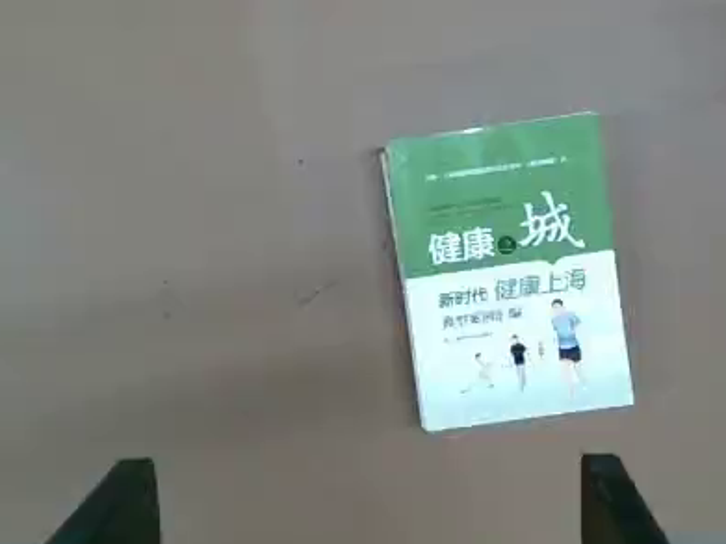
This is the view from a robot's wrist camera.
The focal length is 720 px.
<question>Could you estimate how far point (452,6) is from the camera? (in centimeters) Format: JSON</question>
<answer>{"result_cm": 59.8}</answer>
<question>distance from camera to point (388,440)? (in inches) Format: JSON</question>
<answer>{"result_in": 25.3}</answer>
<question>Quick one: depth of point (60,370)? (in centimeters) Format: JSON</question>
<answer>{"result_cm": 64.8}</answer>
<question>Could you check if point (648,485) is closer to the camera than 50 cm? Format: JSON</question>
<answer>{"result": false}</answer>
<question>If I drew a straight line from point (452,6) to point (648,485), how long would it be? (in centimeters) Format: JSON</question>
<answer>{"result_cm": 45.5}</answer>
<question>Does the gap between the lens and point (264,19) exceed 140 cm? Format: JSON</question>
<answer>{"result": false}</answer>
